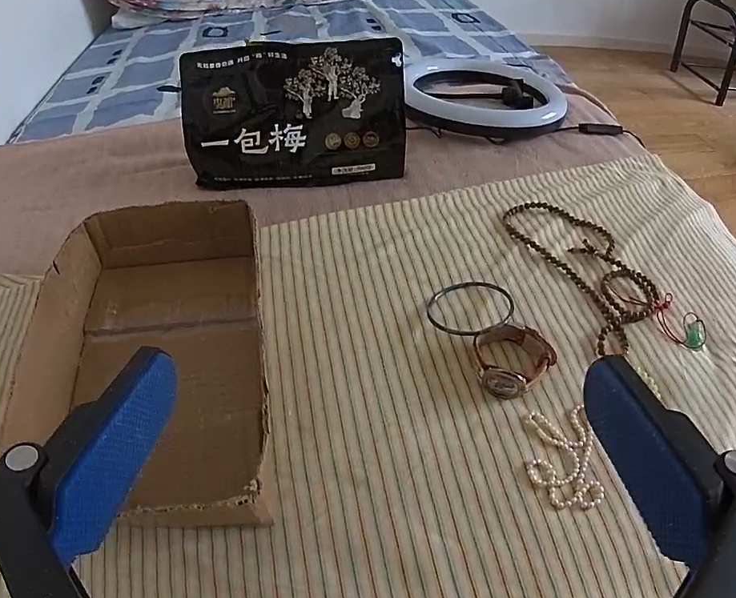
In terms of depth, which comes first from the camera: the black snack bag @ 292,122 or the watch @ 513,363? The watch
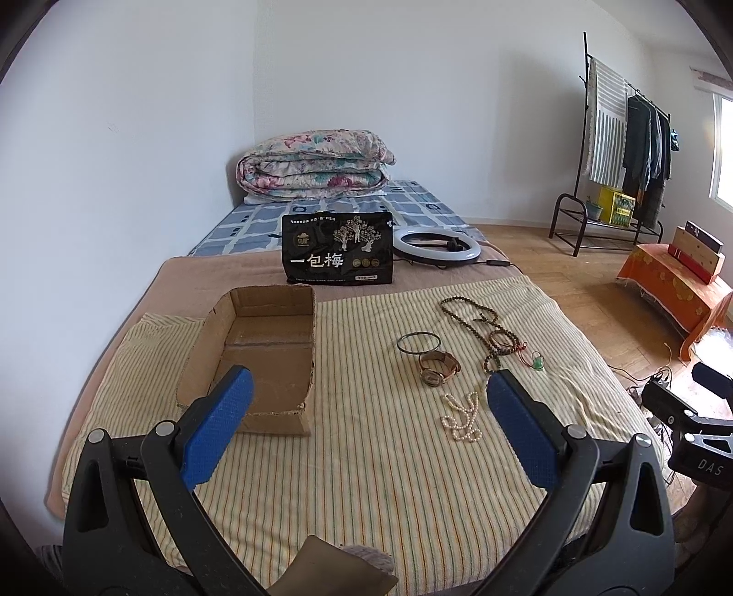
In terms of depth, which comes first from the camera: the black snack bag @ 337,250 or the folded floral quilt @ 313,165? The black snack bag
